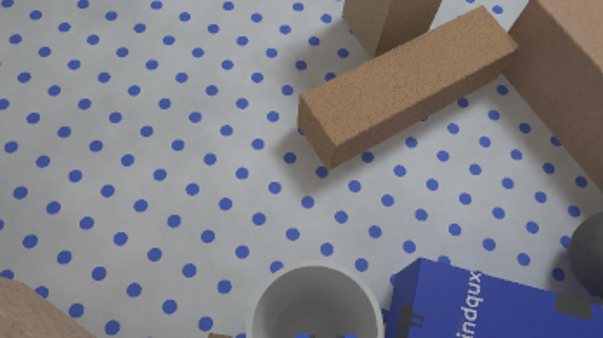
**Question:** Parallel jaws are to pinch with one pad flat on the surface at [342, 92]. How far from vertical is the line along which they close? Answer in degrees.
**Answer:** roughly 0 degrees

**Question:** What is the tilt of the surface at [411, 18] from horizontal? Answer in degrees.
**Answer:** roughly 90 degrees

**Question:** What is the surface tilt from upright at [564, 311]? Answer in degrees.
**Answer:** roughly 90 degrees

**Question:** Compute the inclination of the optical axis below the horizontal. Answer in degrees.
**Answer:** roughly 66 degrees

